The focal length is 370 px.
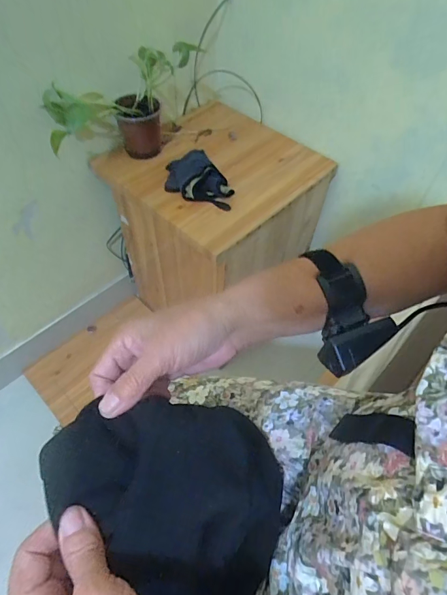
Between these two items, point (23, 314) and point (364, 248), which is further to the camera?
point (23, 314)

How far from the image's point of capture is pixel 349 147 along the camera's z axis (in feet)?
2.597

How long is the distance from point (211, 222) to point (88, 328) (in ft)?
2.053

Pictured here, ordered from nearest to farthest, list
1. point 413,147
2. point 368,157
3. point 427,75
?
1. point 427,75
2. point 413,147
3. point 368,157

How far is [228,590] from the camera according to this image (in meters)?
0.332

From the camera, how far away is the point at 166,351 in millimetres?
280

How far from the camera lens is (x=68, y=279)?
100.8 cm

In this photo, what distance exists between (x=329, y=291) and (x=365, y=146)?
576 millimetres

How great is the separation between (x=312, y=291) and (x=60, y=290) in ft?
2.846

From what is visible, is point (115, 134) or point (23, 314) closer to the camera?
point (115, 134)

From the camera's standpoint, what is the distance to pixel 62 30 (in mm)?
679

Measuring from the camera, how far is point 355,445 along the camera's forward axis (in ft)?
1.047

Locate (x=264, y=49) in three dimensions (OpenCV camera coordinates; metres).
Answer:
(0.089, -0.539, 0.812)

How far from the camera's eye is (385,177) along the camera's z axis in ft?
2.534

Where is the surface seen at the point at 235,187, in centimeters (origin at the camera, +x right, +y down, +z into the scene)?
(2.5, -22.8, 77.2)

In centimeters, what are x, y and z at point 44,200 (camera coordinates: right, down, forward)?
(-38.5, -20.8, 80.1)

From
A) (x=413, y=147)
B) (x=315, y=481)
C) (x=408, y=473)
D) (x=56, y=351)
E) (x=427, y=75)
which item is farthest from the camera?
(x=56, y=351)

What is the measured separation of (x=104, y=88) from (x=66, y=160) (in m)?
0.173

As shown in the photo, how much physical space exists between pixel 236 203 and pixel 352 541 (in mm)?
621

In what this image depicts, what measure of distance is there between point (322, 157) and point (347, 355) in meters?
0.678

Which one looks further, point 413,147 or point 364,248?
point 413,147

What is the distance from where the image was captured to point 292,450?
42.7 cm

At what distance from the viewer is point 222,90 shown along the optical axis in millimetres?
939
